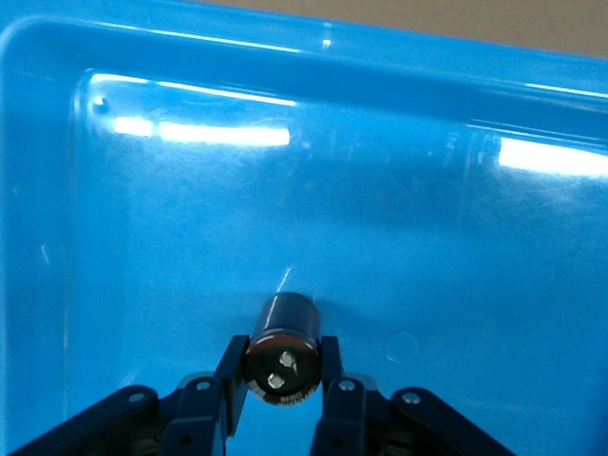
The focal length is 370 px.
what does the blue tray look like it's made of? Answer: It looks like smooth, glossy plastic.
Depth estimate for point (213, 229), please. Report lengths in cm. Leave out the unit. Answer: 17.6
Is the capacitor seen at (282, 345) nearer to the point the photo was taken from than the tray floor seen at (427, 238)? True or false? Answer: true
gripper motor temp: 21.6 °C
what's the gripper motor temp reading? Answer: The gripper motor temp reads 21.6 °C.
quick q: point (243, 416) farther from cam than point (548, 40)? True or false? Answer: true
I want to know how far point (323, 32) is from the camera. Report lengths in cm. Leave out the unit. Answer: 12.9
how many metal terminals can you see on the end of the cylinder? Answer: two terminals
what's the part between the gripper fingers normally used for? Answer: storing electrical charge
